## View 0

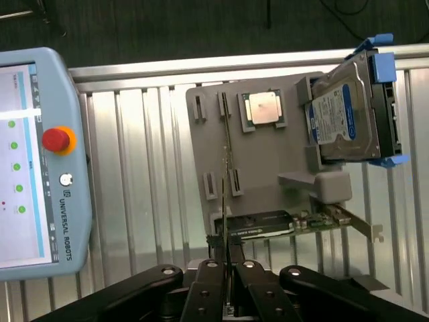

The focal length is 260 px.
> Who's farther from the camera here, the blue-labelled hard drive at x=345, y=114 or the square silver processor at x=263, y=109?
the square silver processor
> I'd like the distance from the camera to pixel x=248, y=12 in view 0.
123.5 centimetres
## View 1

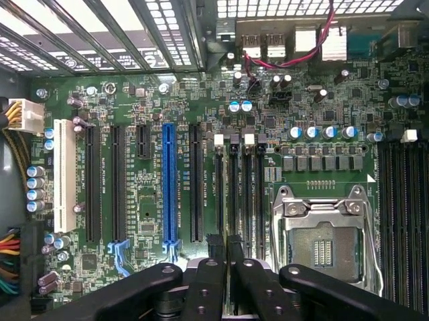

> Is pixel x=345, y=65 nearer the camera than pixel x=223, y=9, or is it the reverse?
pixel x=223, y=9
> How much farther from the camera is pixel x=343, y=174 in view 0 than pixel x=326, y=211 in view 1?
5.0 centimetres
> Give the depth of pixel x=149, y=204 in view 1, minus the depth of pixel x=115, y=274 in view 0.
-17.2 centimetres
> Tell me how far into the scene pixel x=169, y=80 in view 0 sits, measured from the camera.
38.4 centimetres
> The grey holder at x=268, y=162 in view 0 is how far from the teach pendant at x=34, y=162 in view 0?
31.6 centimetres
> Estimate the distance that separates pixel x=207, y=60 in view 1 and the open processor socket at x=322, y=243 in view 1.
16.8 centimetres
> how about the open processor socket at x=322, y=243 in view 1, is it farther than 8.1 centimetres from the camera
yes
